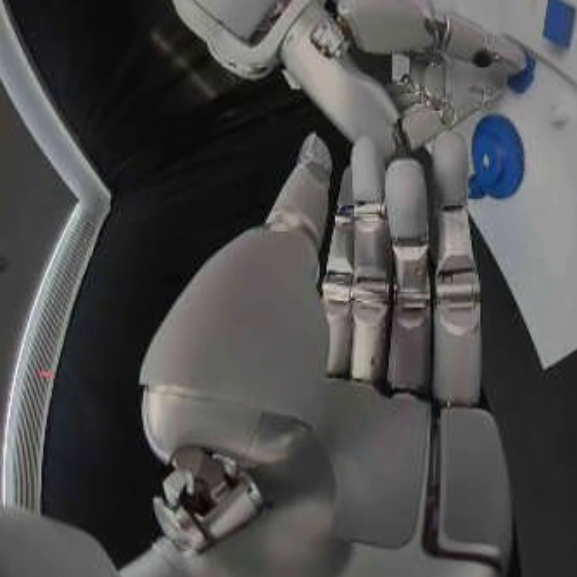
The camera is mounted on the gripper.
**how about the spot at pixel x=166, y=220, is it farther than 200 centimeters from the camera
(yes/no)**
no

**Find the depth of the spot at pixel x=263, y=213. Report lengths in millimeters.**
approx. 929 millimeters

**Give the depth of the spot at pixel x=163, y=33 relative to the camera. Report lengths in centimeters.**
approx. 68.5 centimeters

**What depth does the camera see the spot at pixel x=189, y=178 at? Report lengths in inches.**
approx. 48.7 inches

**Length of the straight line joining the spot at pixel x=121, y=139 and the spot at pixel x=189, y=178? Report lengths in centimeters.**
approx. 52.5 centimeters

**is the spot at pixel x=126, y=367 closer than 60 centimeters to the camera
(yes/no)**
no

